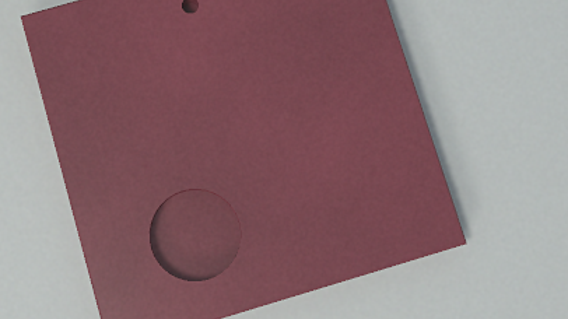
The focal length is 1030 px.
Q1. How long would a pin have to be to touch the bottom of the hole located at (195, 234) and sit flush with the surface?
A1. 0.5 centimetres

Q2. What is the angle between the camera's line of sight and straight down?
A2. 7 degrees

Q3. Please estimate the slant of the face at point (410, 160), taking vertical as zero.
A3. 90 degrees

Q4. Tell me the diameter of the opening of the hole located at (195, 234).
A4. 2.3 centimetres

